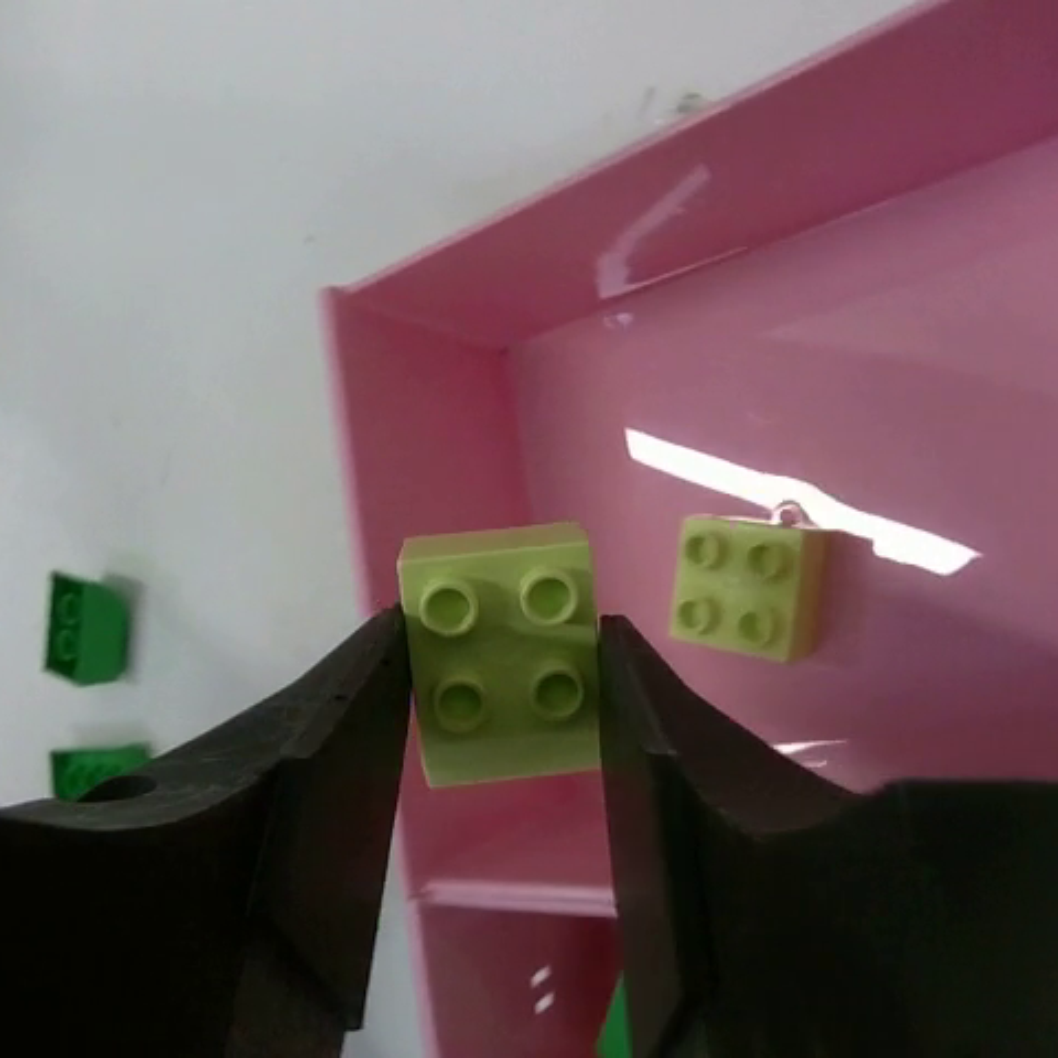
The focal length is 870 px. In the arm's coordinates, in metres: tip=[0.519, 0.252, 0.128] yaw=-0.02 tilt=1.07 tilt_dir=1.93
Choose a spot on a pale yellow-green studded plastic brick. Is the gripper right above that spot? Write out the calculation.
Pale yellow-green studded plastic brick: at (497, 624)
Going straight down, the gripper lands at: (503, 633)
Gap right in the picture: about 0.005 m
Gap up in the picture: about 0.002 m
Picture right, in the arm's axes = (cos(yaw), sin(yaw)) = (cos(-0.02), sin(-0.02)) = (1.000, -0.020)
Picture up, in the arm's axes = (-sin(yaw), cos(yaw)) = (0.020, 1.000)
Move = gap right * picture right + gap up * picture up = 0.005 * (1.000, -0.020) + 0.002 * (0.020, 1.000) = (0.005, 0.002) m
New position = tip + move = (0.519, 0.252) + (0.005, 0.002) = (0.524, 0.254) m
Distance to move = sqrt(0.005^2 + 0.002^2) = 0.005 m
Lined up (within 0.02 m)? 0.005 < 0.02, so yes
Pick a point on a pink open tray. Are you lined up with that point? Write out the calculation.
Pink open tray: at (959, 419)
Going straight down, the gripper lands at: (503, 633)
Gap right in the picture: about 0.058 m
Gap up in the picture: about 0.046 m
Picture right, in the arm's axes = (cos(yaw), sin(yaw)) = (cos(-0.02), sin(-0.02)) = (1.000, -0.020)
Picture up, in the arm's axes = (-sin(yaw), cos(yaw)) = (0.020, 1.000)
Move = gap right * picture right + gap up * picture up = 0.058 * (1.000, -0.020) + 0.046 * (0.020, 1.000) = (0.059, 0.045) m
New position = tip + move = (0.519, 0.252) + (0.059, 0.045) = (0.578, 0.297) m
Distance to move = sqrt(0.059^2 + 0.045^2) = 0.074 m
Lined up (within 0.02 m)? 0.074 >= 0.02, so no
